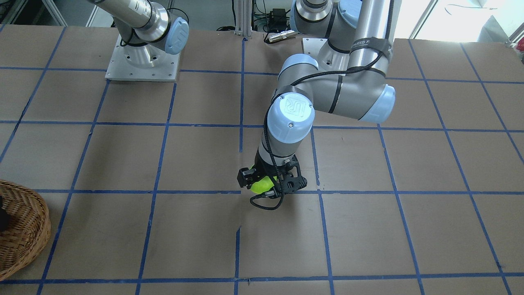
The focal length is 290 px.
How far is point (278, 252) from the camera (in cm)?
77.0
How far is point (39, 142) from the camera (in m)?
0.902
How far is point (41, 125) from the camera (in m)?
0.940
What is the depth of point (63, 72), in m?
1.047
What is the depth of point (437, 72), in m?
1.147
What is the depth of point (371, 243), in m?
0.797
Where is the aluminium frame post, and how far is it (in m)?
(242, 8), 1.092 m
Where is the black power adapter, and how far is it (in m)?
(279, 21), 2.217 m
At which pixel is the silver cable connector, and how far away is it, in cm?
(286, 35), 118.4 cm
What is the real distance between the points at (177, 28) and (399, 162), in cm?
81.8
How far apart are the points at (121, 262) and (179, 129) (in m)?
0.424
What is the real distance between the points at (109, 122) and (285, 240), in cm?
68.5
